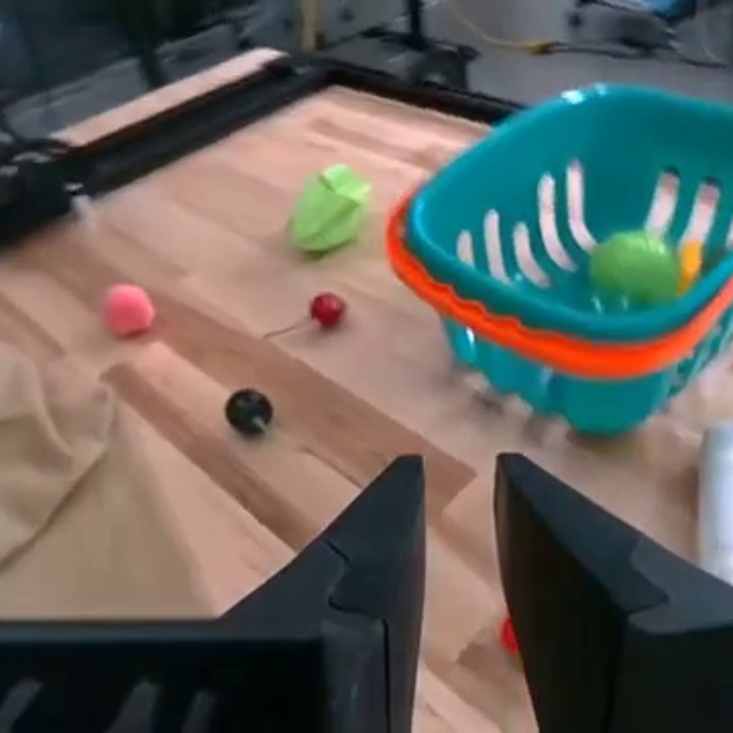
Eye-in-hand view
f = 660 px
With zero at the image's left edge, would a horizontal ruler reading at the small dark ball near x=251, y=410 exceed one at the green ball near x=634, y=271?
no

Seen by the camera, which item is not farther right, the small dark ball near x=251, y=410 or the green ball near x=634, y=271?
the small dark ball

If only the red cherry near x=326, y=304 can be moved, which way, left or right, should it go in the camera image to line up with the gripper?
right

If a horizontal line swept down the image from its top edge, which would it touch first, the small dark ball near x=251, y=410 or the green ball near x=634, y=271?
the green ball

